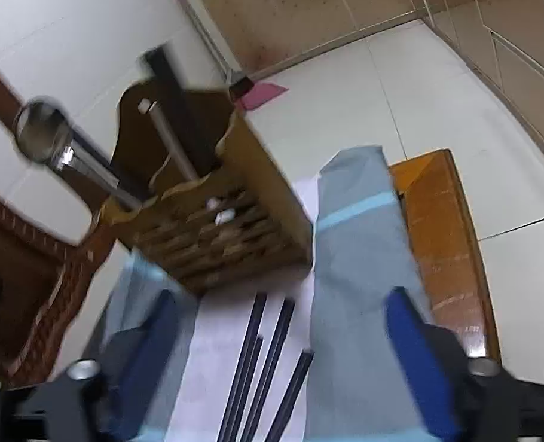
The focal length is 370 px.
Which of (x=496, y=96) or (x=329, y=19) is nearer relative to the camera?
(x=496, y=96)

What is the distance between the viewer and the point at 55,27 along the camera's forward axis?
35.59 inches

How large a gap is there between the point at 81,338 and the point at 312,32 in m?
2.069

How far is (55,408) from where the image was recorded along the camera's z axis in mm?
65

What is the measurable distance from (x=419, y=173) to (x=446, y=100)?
38.91 inches

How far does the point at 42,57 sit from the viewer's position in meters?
0.849

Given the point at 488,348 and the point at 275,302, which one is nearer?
the point at 488,348

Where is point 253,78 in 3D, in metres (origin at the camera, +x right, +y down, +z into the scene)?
(-0.125, -0.907, 2.224)

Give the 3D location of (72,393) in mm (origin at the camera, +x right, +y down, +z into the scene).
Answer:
(-47, 41, 70)

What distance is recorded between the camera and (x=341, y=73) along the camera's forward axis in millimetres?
1716

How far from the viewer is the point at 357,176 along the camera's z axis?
1.179ft

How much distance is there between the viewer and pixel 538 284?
1.870ft

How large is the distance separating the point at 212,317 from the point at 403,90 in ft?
4.191

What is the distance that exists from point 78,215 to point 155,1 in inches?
45.49

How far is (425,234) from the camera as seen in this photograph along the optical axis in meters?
0.283

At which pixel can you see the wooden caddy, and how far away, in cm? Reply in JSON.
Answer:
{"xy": [219, 213], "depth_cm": 29.3}

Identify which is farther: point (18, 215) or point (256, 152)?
point (18, 215)

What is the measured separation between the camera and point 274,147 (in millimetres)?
1486
